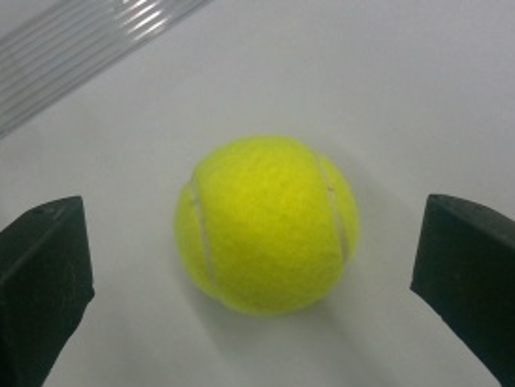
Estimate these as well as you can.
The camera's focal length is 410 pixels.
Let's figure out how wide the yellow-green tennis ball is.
0.058m
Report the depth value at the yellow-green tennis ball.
0.124m
